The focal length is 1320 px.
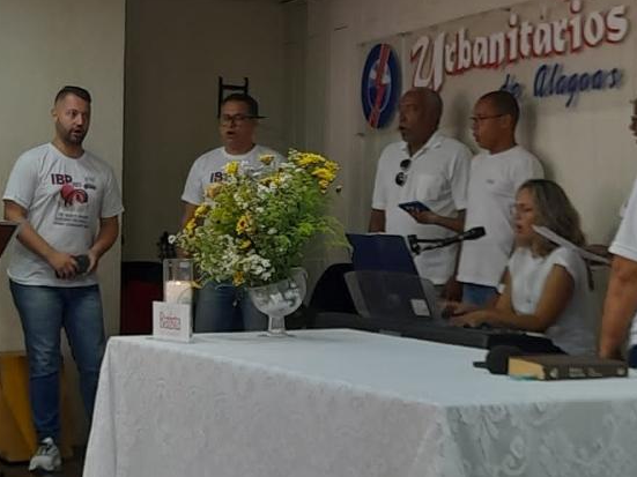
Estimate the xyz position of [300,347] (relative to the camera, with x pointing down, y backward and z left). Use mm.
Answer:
(262, -3185, 45)

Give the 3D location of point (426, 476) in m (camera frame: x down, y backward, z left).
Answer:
(0.39, -2.16, -0.18)

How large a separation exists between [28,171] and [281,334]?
109 inches

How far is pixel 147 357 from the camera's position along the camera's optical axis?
129 inches

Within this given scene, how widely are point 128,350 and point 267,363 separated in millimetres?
674

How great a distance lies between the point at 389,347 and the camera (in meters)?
3.20

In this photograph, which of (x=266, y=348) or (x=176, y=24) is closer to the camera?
(x=266, y=348)

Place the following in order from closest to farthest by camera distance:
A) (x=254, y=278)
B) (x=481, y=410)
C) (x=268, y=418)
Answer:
(x=481, y=410) < (x=268, y=418) < (x=254, y=278)

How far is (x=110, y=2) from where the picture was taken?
6.67 m

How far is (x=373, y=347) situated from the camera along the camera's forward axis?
3.20m

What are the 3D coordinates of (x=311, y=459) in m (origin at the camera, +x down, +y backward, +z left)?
(0.43, -2.55, 0.01)

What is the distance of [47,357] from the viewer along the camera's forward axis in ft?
19.4

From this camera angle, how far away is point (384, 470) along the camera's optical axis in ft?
7.57

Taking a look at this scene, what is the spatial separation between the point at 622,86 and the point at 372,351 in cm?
259

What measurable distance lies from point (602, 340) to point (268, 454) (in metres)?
0.91

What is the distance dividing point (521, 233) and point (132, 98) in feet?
11.5

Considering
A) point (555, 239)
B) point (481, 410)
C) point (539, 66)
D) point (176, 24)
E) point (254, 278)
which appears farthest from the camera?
point (176, 24)

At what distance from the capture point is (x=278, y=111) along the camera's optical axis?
26.7 ft

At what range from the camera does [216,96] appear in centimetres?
807

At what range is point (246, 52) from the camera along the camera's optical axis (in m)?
8.11

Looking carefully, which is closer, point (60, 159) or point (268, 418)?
point (268, 418)

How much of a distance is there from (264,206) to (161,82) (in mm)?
4662
